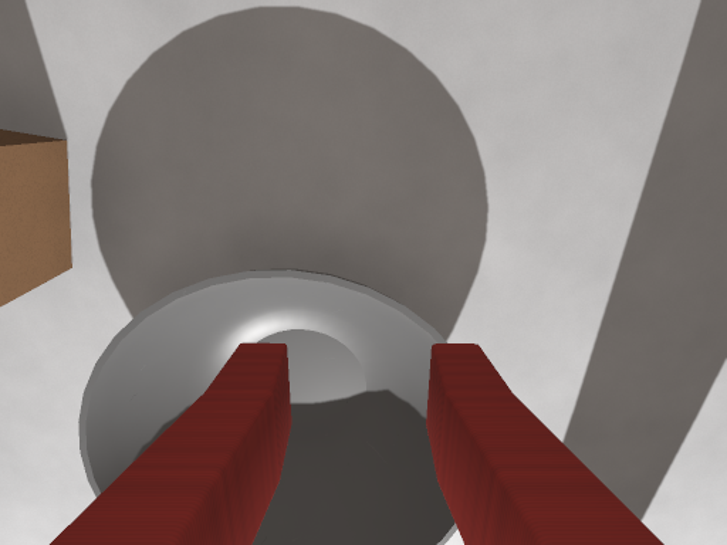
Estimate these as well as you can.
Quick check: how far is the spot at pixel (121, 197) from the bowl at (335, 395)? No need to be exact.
15cm
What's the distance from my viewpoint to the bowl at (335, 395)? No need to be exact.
26cm
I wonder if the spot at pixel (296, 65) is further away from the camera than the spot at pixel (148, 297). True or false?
False
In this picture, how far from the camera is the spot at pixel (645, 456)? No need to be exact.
28cm
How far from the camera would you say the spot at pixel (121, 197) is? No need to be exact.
22cm
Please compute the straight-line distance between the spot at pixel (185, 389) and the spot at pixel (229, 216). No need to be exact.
9cm
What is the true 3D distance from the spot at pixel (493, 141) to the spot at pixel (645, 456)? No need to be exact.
22cm
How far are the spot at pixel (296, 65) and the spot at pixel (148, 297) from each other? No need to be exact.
14cm
